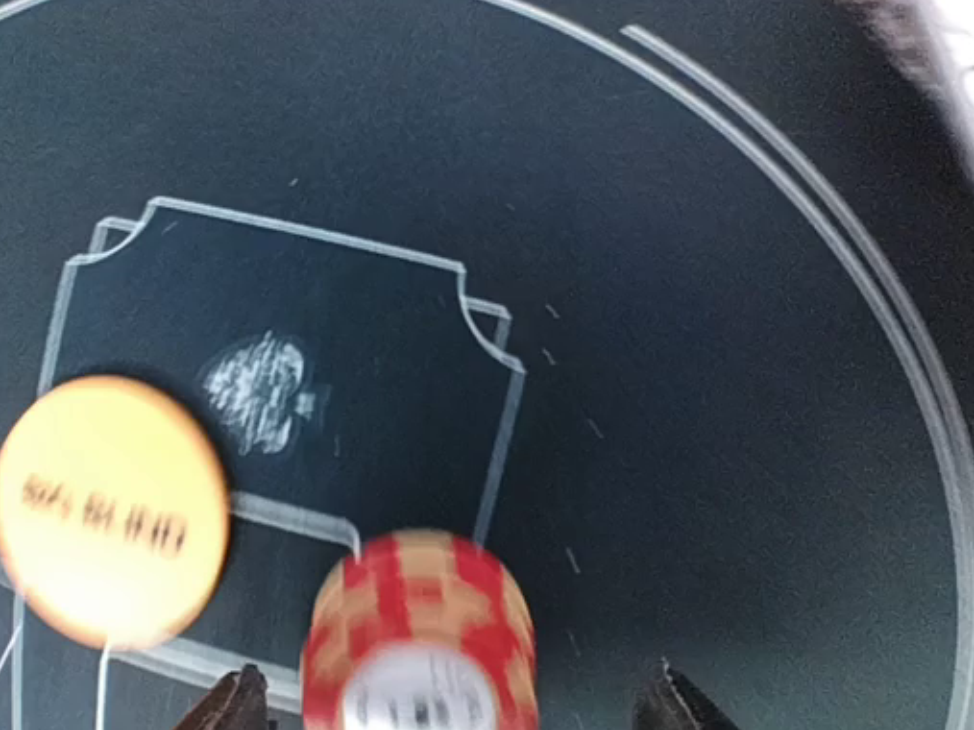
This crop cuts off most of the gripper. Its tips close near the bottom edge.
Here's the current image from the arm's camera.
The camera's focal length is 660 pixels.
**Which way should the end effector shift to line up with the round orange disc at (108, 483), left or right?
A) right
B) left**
B) left

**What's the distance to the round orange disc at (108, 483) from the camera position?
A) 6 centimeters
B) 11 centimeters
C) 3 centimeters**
B) 11 centimeters

